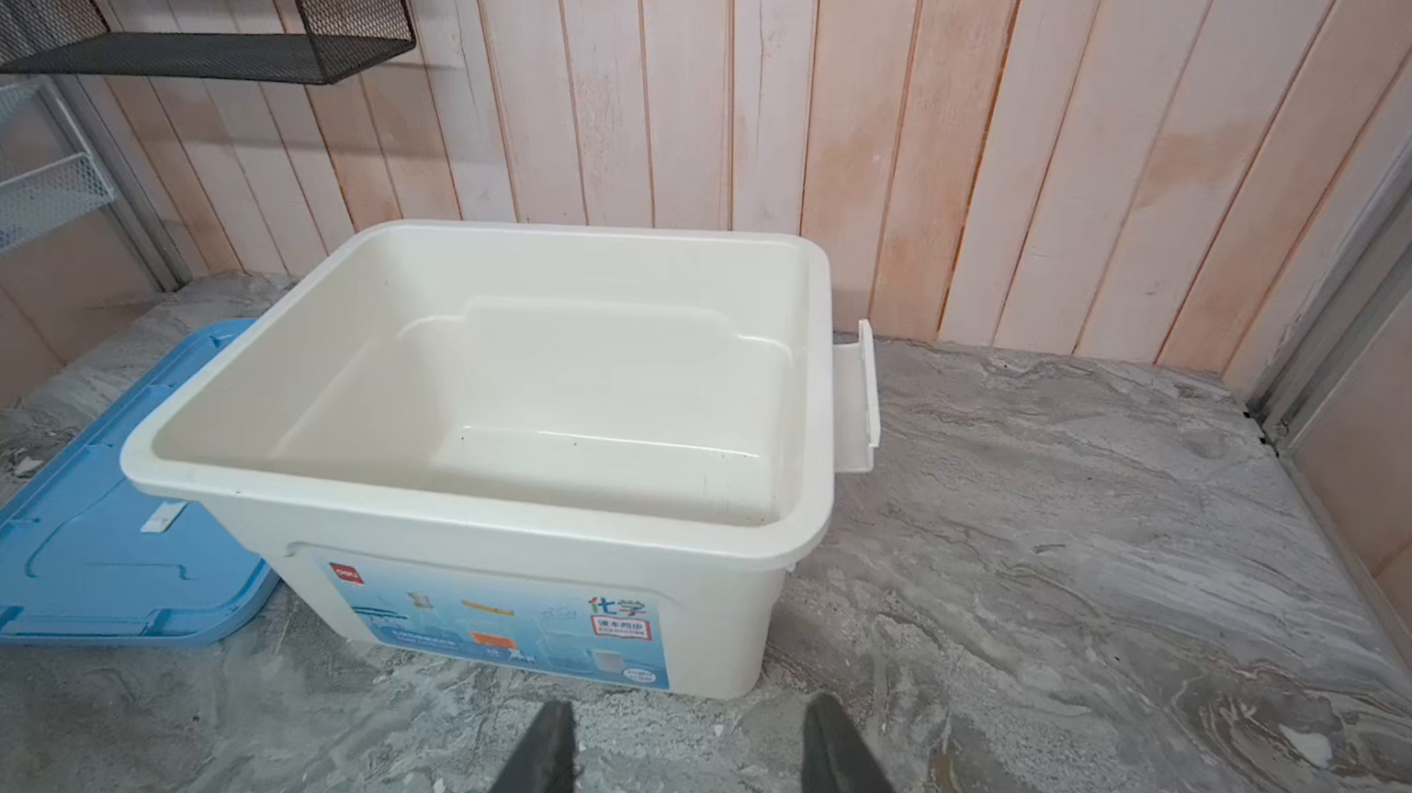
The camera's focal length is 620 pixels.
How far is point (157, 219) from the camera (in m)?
0.744
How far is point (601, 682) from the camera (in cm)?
35.4
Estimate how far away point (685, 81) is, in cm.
51.9
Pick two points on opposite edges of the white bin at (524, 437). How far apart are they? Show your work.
Real size ≈ 25.8 cm
Opposite edges: (468, 657), (532, 226)
Apparent size = √((532 - 468)² + (657 - 226)²) = 436 px
